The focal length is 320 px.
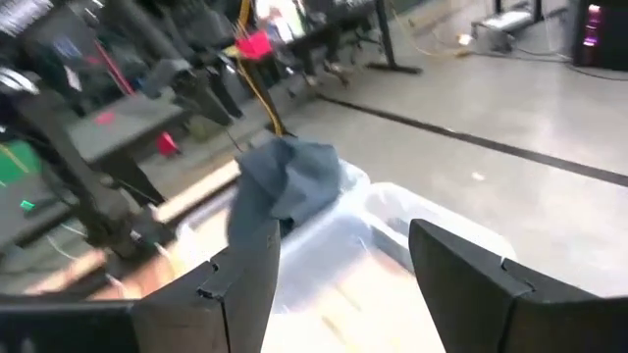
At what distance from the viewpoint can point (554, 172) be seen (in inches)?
64.17

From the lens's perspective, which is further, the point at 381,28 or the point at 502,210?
the point at 381,28

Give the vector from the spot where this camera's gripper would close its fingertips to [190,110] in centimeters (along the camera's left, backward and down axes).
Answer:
(18.2, -31.2, -10.7)

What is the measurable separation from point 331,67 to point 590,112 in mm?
2501

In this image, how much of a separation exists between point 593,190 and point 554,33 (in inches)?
87.45

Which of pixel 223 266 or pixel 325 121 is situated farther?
pixel 325 121

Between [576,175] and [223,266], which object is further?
[576,175]

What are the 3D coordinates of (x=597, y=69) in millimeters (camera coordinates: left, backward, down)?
(-2013, -2283, -782)

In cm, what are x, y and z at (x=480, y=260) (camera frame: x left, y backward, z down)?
(-3.7, -7.3, 1.9)

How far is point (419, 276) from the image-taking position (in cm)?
9.7

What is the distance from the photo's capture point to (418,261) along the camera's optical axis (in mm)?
97

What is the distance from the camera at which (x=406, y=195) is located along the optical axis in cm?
37.6

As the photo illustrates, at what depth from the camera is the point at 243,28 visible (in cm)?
252.0

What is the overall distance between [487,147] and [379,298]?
182.5 centimetres

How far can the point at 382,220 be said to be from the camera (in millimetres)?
442

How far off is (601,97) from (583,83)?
0.24 m

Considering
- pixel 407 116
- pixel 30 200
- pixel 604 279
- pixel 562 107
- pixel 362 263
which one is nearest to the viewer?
pixel 362 263

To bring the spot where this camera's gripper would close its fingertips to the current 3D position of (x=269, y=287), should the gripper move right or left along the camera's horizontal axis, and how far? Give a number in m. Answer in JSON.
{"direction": "left", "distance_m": 0.025}

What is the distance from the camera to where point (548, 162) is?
1.70 m

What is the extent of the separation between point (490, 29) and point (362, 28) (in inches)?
65.21

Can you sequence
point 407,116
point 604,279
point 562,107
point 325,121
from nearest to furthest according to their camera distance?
point 604,279 < point 562,107 < point 407,116 < point 325,121

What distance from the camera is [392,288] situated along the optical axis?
0.45 m

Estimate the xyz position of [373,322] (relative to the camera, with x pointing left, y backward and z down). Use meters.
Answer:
(-0.071, -0.423, 0.195)

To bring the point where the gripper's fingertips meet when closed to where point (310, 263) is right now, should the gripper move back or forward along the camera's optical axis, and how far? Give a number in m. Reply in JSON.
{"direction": "forward", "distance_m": 0.302}

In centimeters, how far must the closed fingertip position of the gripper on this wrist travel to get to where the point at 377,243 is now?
42.0

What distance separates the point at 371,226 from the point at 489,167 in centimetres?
162.6

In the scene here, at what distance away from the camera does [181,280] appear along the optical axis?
0.211 feet
